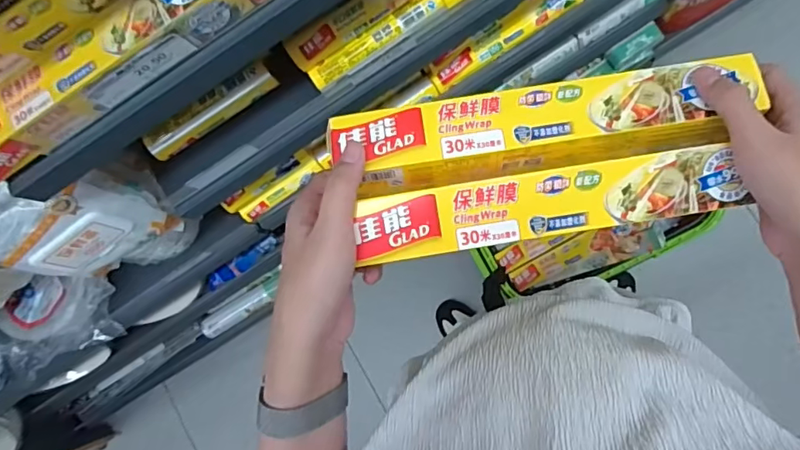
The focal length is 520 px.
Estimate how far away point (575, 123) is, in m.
0.363
